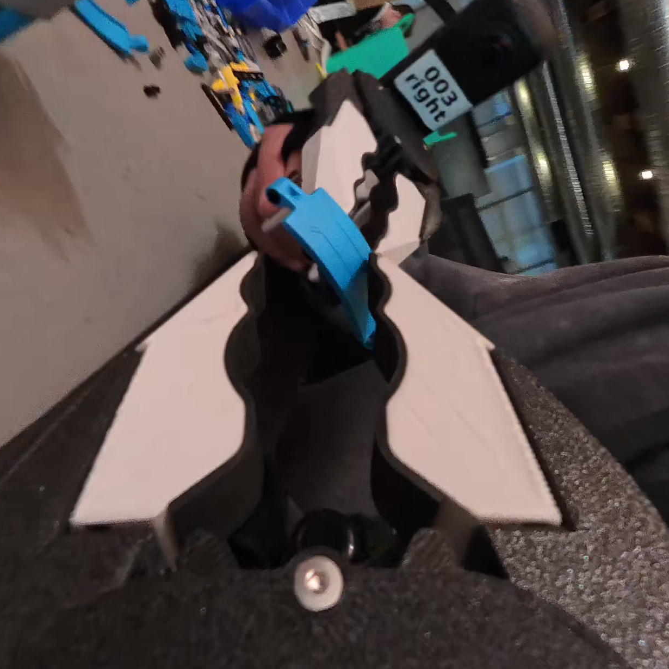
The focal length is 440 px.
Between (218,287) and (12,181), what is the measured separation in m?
0.122

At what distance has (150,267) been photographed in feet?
0.755

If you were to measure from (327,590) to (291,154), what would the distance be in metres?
0.198

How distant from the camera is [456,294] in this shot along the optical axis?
1.308 ft

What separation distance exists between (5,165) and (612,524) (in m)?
0.218

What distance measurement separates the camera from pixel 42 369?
6.14 inches

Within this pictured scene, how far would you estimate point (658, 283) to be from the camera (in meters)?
0.299

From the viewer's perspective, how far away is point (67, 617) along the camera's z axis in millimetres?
51

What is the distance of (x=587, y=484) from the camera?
0.230ft

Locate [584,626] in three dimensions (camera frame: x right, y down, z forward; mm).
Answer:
(29, 33, 55)

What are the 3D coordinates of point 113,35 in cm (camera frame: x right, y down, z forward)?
(-13.9, -18.9, 25.6)

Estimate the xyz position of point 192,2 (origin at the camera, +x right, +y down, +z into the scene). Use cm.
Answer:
(-14.0, -32.7, 39.8)

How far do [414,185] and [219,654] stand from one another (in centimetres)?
22.0

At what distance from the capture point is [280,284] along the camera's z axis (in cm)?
33.9

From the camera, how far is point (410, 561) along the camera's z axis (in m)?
0.061

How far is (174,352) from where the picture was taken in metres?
0.092
